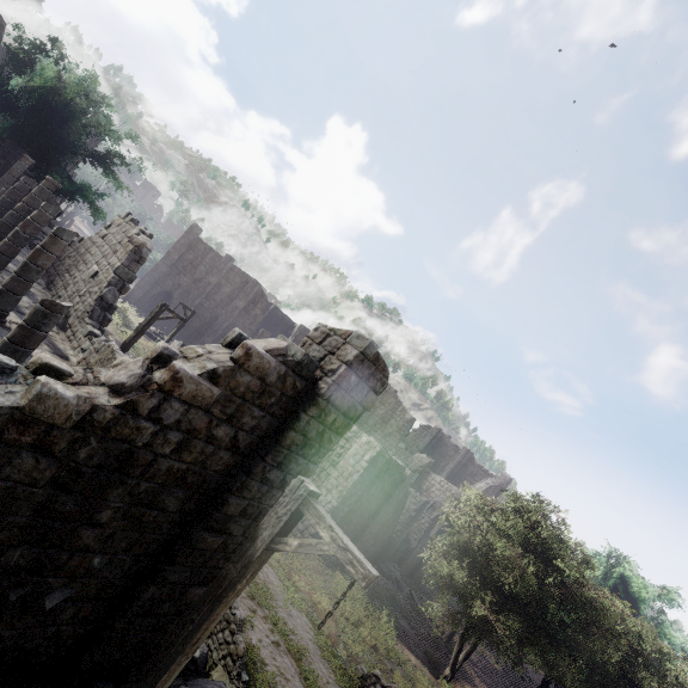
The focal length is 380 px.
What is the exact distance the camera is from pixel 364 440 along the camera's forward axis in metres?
19.4

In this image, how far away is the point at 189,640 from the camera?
15.1 feet

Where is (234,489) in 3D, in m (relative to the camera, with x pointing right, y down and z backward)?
(-1.82, 2.44, -6.40)

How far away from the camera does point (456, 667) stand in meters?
16.2

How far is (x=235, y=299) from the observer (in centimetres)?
4800

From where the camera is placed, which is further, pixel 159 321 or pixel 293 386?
pixel 159 321

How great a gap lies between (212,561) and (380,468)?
47.7 feet

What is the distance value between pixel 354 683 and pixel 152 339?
1280 inches

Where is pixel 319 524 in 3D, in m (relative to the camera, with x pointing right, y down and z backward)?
(-0.29, 2.21, -4.63)

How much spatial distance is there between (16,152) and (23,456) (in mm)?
29390

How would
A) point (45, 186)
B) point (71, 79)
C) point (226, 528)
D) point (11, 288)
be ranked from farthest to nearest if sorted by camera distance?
point (71, 79) → point (45, 186) → point (11, 288) → point (226, 528)

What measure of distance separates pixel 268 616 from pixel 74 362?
32.4 feet

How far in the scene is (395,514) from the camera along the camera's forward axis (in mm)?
24739

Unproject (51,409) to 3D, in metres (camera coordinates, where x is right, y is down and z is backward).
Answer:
(-3.18, 0.72, -4.19)

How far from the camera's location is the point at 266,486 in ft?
22.2

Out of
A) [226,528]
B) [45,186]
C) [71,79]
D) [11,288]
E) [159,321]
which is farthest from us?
[159,321]

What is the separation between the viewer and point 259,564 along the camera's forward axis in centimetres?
486

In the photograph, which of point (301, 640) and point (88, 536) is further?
point (301, 640)

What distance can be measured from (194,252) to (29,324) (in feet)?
133

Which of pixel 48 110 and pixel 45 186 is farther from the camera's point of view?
pixel 48 110

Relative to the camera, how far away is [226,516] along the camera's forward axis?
6.48 metres

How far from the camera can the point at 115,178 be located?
2813 centimetres

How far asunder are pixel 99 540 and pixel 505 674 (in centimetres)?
3594
